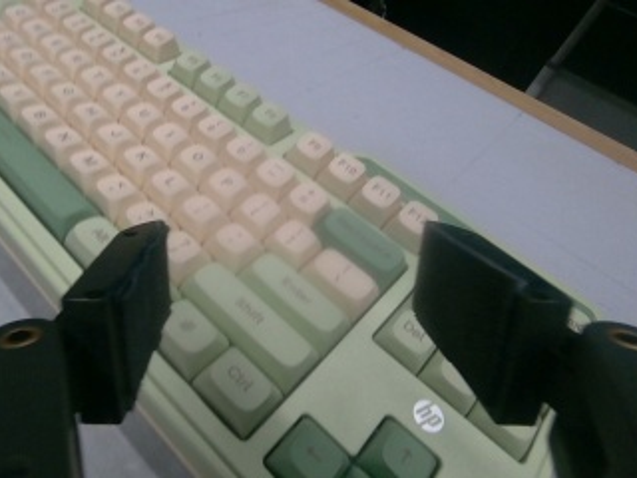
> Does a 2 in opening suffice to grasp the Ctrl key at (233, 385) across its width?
Yes.
